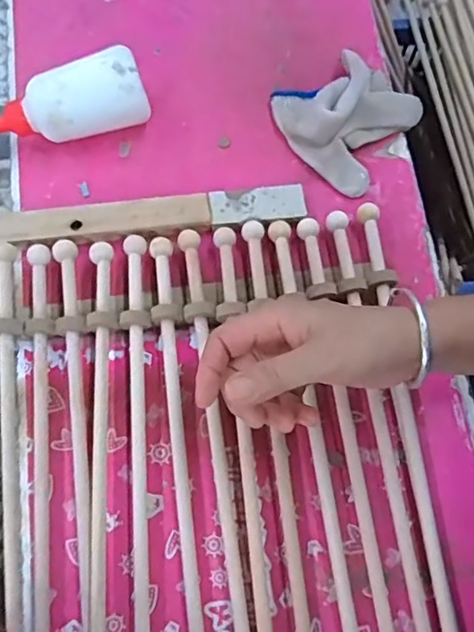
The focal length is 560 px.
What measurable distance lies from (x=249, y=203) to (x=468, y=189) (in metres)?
0.439

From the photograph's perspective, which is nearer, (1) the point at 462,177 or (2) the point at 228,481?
(2) the point at 228,481

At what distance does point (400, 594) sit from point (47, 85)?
0.486m

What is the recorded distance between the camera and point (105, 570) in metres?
0.402

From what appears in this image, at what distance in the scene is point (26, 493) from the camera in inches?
16.46

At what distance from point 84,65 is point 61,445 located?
12.13 inches

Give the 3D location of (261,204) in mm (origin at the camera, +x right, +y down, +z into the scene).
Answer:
(22, -95, 482)

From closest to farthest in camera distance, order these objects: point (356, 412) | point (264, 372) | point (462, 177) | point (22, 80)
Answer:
point (264, 372) < point (356, 412) < point (22, 80) < point (462, 177)

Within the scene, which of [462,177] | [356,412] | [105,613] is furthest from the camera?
[462,177]

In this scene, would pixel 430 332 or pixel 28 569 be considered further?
pixel 28 569

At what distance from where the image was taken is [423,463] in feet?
1.388

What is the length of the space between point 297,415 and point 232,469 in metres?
0.089

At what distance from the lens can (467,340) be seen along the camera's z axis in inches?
14.00

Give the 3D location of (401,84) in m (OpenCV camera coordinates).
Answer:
(0.261, -0.365, 0.895)

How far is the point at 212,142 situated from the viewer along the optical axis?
0.526 m

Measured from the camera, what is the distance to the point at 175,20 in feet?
1.841

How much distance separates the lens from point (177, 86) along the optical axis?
0.538m

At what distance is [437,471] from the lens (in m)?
0.422

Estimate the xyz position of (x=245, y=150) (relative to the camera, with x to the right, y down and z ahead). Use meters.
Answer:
(0.008, -0.152, 0.523)

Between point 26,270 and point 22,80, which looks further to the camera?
point 22,80

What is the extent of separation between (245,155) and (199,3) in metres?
0.174

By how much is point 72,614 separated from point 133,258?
0.886ft

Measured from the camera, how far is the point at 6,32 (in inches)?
21.84
